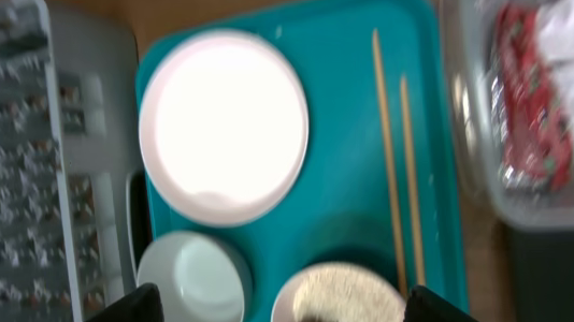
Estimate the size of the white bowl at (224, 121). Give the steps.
Actual size ≈ 18.5 cm
Opposite edges: (223, 30), (223, 224)
Size in pixels = 224 - 30 = 194 px
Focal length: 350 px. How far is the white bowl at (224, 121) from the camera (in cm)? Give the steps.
Distance from the camera = focal length · actual size / size in pixels = 350 · 18.5 / 194 = 33.4 cm
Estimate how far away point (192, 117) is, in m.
0.365
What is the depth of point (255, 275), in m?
0.355
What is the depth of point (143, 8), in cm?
38.4
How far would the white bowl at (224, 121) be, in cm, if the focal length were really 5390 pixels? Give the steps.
Distance from the camera = focal length · actual size / size in pixels = 5390 · 18.5 / 194 = 514.0 cm
